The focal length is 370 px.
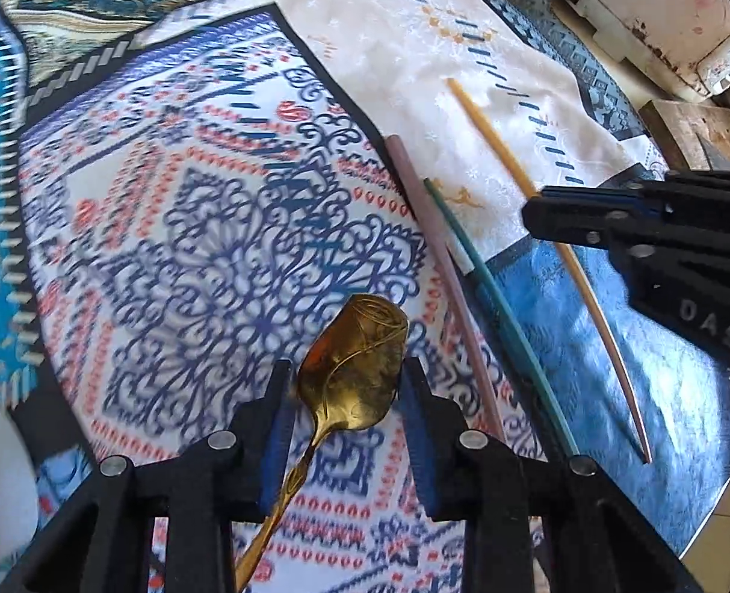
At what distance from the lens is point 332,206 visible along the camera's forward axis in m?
0.146

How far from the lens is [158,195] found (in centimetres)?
13.5

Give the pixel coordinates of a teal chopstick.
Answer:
[499,312]

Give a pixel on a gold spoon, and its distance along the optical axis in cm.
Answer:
(354, 348), 11.5 cm

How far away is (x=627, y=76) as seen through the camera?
0.758 ft

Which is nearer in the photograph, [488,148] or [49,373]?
[49,373]

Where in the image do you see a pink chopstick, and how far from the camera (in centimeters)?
(445, 276), 15.0 centimeters

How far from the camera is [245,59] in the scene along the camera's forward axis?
155 millimetres

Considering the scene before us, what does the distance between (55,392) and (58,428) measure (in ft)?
0.051

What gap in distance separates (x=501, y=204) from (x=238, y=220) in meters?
0.120

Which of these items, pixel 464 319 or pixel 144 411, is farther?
pixel 464 319

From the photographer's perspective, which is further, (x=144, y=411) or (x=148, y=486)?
(x=144, y=411)

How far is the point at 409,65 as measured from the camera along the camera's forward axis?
17.2cm

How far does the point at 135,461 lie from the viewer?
113 mm

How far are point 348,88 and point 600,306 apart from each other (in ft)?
0.560

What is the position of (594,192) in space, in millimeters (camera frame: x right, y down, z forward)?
(96, -42, 128)

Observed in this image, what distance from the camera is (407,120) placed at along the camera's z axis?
0.162 m

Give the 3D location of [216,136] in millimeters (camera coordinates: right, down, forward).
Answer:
(-66, -71, 145)

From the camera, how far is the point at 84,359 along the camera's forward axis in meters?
0.116

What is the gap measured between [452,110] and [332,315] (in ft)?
0.398
